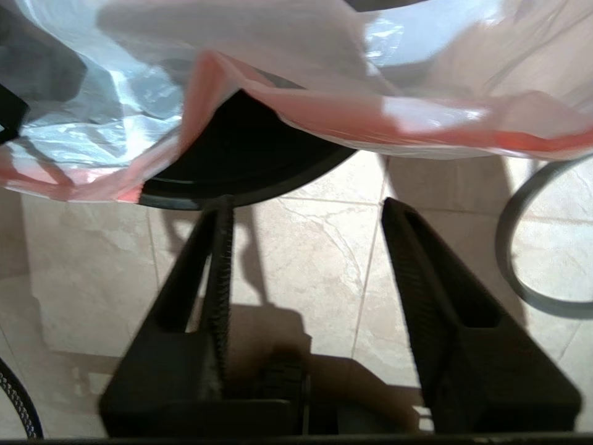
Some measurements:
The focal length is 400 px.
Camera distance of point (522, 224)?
49.7 cm.
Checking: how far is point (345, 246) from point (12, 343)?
It comes to 62.9 cm.
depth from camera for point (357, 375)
Depth: 65.9 cm.
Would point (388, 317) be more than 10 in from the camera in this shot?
Yes
